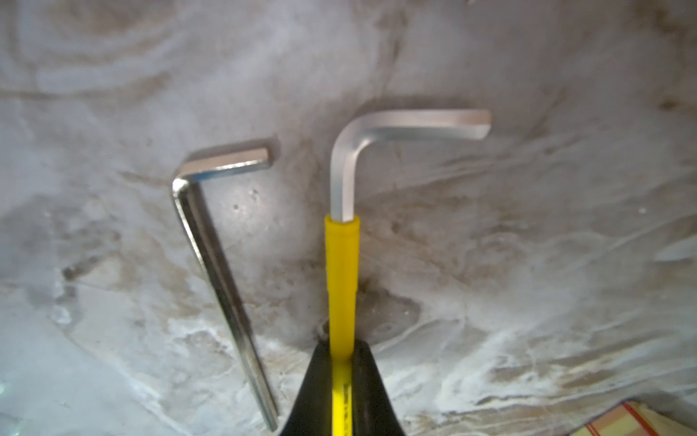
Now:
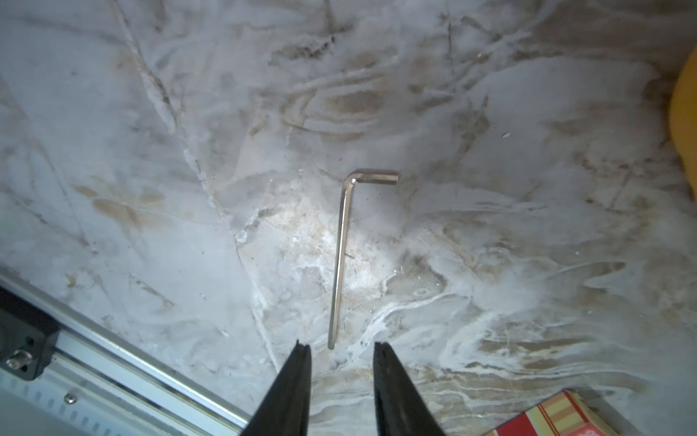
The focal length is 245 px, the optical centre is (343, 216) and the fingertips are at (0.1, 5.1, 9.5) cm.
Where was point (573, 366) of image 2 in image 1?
[637, 372]
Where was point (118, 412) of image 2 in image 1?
out of view
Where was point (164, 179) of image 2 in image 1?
out of view
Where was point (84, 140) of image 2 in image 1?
out of view
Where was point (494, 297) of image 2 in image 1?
[502, 311]
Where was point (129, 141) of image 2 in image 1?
out of view
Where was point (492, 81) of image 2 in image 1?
out of view
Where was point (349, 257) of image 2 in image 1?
[249, 305]
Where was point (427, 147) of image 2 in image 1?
[311, 70]
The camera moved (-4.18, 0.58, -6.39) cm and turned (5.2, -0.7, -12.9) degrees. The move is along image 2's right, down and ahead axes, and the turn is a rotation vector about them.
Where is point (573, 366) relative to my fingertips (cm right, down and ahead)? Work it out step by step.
In image 1: (637, 372)
Lens distortion: small
Without the rotation = (637, 372) rotated by (-5.2, 0.7, 12.9) degrees = (619, 478)
Disparity in y = 478 - 366 = 112 px
Pixels from centre = 478 - 216 = 262 px
Depth = (focal length * move down - pixels from centre * move ahead) / disparity = (245 * 0.58 - 262 * (-6.39)) / 112 = (142.1 - (-1674.18)) / 112 = 1816.28 / 112 = 16.2 cm
Right of the camera: about 15.3 cm
Down from the camera: about 9.3 cm
From the fingertips = (right, down, depth) - fingertips = (15.3, 9.3, 16.2) - (0.1, 5.1, 9.5) = (15.2, 4.2, 6.7) cm
Between the fingers? no
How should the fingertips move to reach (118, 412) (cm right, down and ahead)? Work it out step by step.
In image 1: out of view, so can't triangulate
Estimated depth: about 21.6 cm
Right of the camera: about -19.9 cm
Down from the camera: about 16.1 cm
From the fingertips = (right, down, depth) - fingertips = (-19.9, 16.1, 21.6) - (0.1, 5.1, 9.5) = (-20.0, 11.0, 12.1) cm
Between the fingers? no
